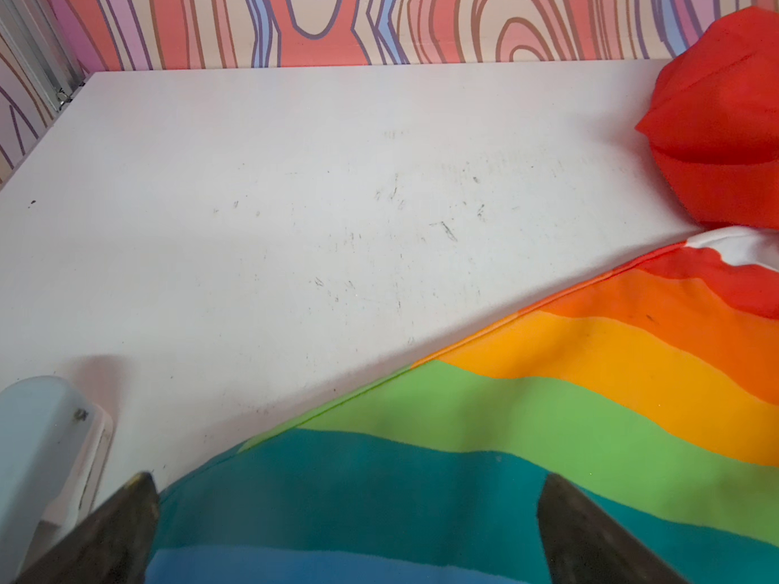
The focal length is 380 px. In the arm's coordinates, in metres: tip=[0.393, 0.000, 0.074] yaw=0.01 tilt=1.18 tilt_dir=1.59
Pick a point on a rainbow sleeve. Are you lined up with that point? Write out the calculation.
Rainbow sleeve: pixel (559, 416)
Spot straight below the gripper: (340, 532)
Gap right in the image ≈ 0.084 m
Gap up in the image ≈ 0.035 m
Image right, in the arm's axes = (cos(yaw), sin(yaw)) = (cos(0.01), sin(0.01)) = (1.000, 0.010)
Image up, in the arm's axes = (-sin(yaw), cos(yaw)) = (-0.010, 1.000)
Move = gap right × image right + gap up × image up = 0.084 × (1.000, 0.010) + 0.035 × (-0.010, 1.000) = (0.084, 0.036) m
Target = tip + move = (0.393, 0.000) + (0.084, 0.036) = (0.477, 0.036) m
Distance to move = √(0.084² + 0.036²) = 0.091 m
Lined up (within 0.02 m)? 0.091 ≥ 0.02, so no
